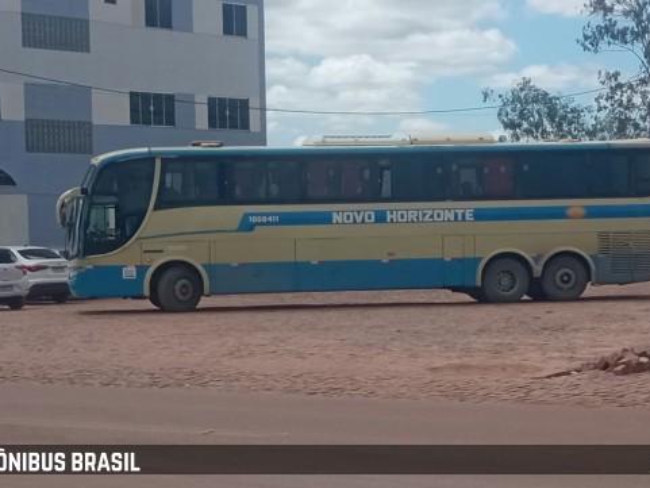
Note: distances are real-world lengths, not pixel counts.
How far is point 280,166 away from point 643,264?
27.4ft

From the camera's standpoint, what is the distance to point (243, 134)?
177 feet

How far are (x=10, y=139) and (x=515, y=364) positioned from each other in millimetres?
34805

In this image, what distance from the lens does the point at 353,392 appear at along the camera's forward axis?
13.8 m

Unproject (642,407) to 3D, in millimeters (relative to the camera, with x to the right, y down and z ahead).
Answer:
(3225, 1661, 12128)

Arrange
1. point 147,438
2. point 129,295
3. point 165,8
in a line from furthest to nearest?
point 165,8 > point 129,295 > point 147,438

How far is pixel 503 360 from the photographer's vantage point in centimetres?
1602

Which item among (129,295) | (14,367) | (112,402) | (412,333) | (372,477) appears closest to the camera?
(372,477)

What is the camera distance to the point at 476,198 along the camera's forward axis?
2671 centimetres

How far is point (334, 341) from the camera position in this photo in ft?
62.9

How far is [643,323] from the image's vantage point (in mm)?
20584

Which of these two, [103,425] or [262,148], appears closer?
[103,425]

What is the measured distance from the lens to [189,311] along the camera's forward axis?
26261mm

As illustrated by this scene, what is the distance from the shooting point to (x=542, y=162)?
87.6 ft

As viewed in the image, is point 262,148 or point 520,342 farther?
point 262,148

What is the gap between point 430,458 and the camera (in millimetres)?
9609

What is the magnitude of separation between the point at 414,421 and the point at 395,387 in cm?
260

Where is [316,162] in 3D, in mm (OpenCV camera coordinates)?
(-177, -1776, 26398)

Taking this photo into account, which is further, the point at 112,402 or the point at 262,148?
the point at 262,148

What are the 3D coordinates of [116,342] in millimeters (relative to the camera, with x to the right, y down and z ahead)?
(-3424, 1624, 19962)

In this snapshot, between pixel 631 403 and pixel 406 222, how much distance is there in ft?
47.0

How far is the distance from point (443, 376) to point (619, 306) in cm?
1092

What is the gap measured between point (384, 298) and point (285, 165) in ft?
20.5
